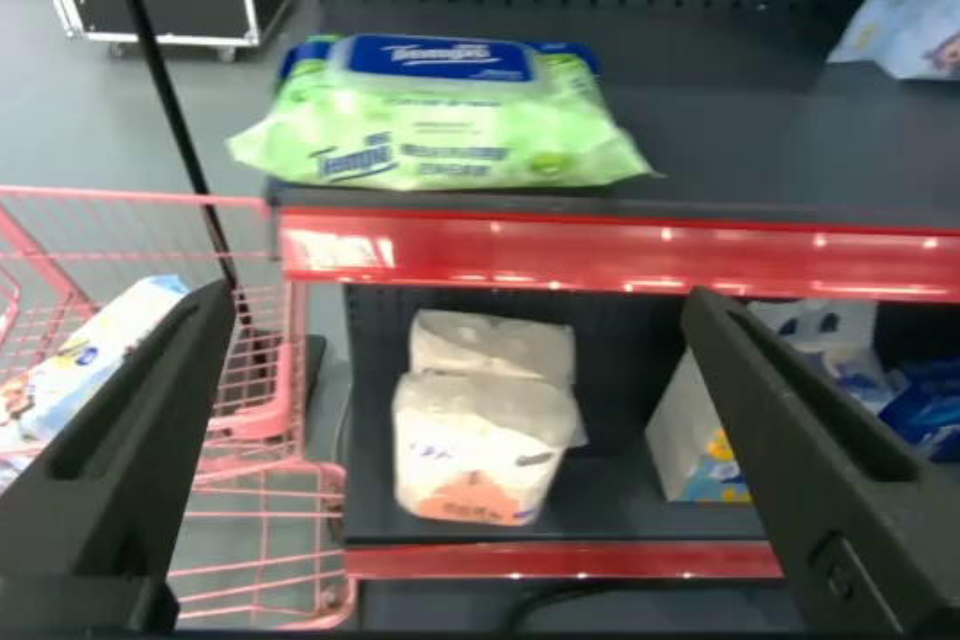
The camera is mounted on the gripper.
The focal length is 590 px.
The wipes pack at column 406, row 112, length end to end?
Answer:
16.2 cm
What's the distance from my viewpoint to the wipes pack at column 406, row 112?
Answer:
28.1 cm
